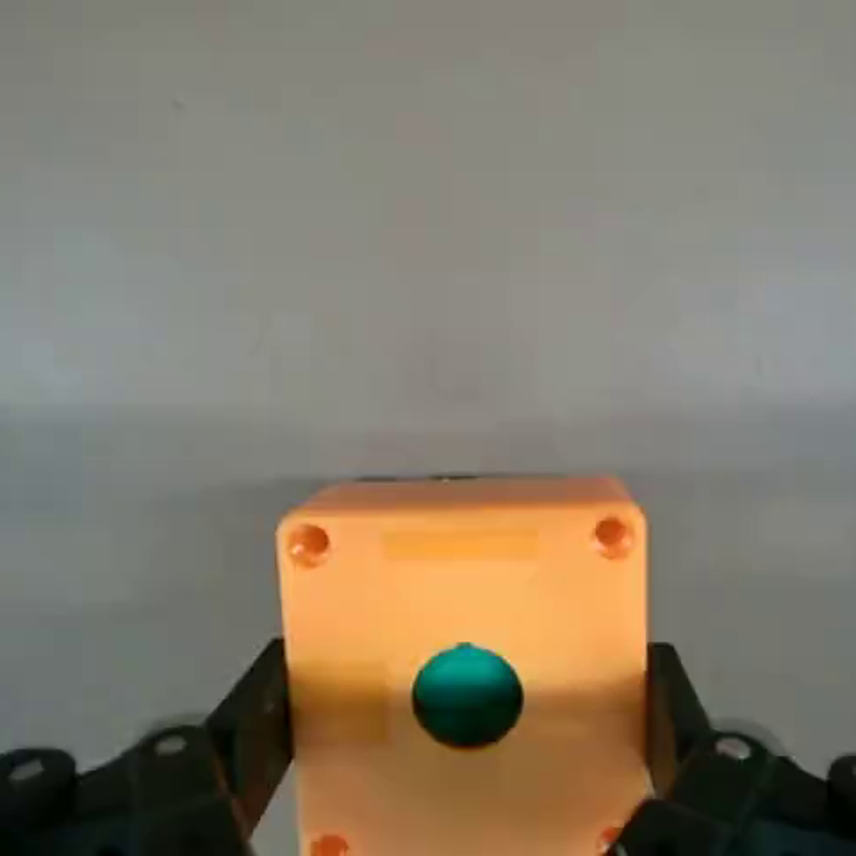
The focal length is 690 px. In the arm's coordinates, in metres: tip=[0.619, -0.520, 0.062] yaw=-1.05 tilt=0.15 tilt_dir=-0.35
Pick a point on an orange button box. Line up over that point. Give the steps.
Orange button box: pixel (462, 587)
Spot straight below the gripper: (476, 662)
Error right in the picture ≈ -0.004 m
Error up in the picture ≈ 0.022 m
Picture right, in the arm's axes = (cos(yaw), sin(yaw)) = (cos(-1.05), sin(-1.05)) = (0.498, -0.867)
Picture up, in the arm's axes = (-sin(yaw), cos(yaw)) = (0.867, 0.498)
Move = error right · picture right + error up · picture up = -0.004 · (0.498, -0.867) + 0.022 · (0.867, 0.498) = (0.017, 0.014) m
Target = tip + move = (0.619, -0.520) + (0.017, 0.014) = (0.636, -0.506) m
Distance to move = √(0.017² + 0.014²) = 0.022 m
Lined up already (within 0.02 m)? 0.022 ≥ 0.02, so no
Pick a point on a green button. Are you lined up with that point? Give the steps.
Green button: pixel (466, 694)
Spot straight below the gripper: (476, 662)
Error right in the picture ≈ -0.003 m
Error up in the picture ≈ -0.002 m
Picture right, in the arm's axes = (cos(yaw), sin(yaw)) = (cos(-1.05), sin(-1.05)) = (0.498, -0.867)
Picture up, in the arm's axes = (-sin(yaw), cos(yaw)) = (0.867, 0.498)
Move = error right · picture right + error up · picture up = -0.003 · (0.498, -0.867) + (-0.002) · (0.867, 0.498) = (-0.003, 0.002) m
Target = tip + move = (0.619, -0.520) + (-0.003, 0.002) = (0.616, -0.518) m
Distance to move = √((-0.003)² + 0.002²) = 0.004 m
Lined up (within 0.02 m)? 0.004 < 0.02, so yes
